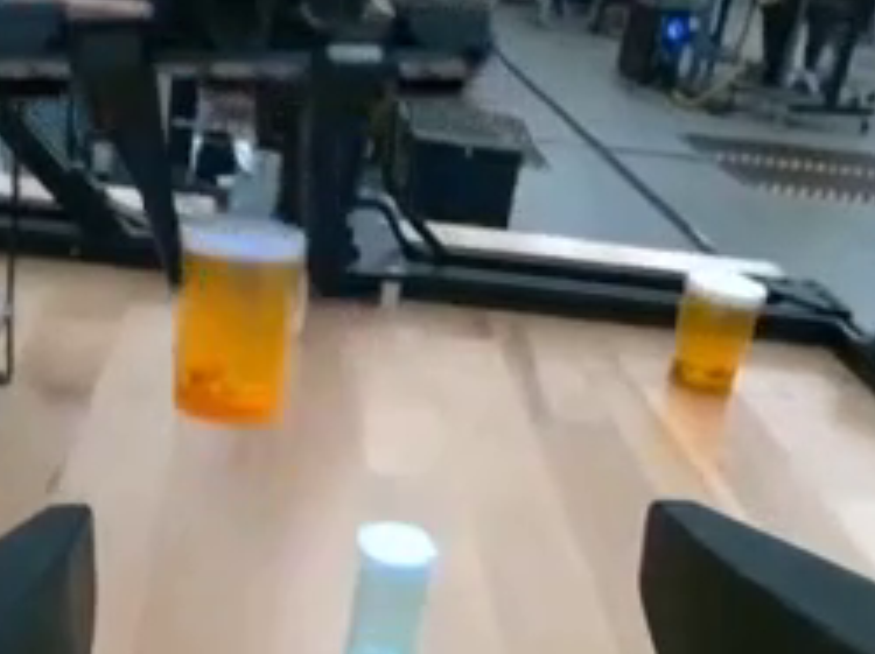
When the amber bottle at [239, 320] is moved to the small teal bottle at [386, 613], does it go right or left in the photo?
Right
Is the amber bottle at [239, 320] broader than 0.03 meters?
Yes
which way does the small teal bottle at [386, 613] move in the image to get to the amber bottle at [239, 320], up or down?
Up
